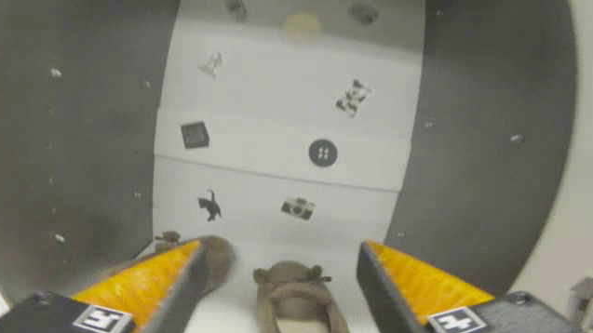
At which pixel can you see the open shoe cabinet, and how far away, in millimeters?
(486, 99), 228 millimeters

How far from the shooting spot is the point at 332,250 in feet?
1.377

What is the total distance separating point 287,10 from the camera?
36.6cm

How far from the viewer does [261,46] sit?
14.70 inches

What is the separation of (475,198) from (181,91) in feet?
1.226

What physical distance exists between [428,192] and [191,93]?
0.329 m

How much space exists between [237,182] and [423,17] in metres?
0.382

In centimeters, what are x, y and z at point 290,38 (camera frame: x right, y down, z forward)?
(-0.6, -19.5, 37.3)

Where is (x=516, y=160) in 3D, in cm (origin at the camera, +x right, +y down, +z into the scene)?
(16.3, 0.0, 18.4)

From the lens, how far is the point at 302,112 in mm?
386

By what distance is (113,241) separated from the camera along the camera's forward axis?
30.7 cm

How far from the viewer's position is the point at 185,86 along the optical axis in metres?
0.377

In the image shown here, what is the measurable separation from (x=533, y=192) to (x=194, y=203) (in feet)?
1.279

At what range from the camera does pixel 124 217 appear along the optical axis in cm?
33.3

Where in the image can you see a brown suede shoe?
(302, 332)

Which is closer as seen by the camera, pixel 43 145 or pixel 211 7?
pixel 43 145

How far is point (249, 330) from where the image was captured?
11.84 inches

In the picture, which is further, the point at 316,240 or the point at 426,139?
the point at 316,240
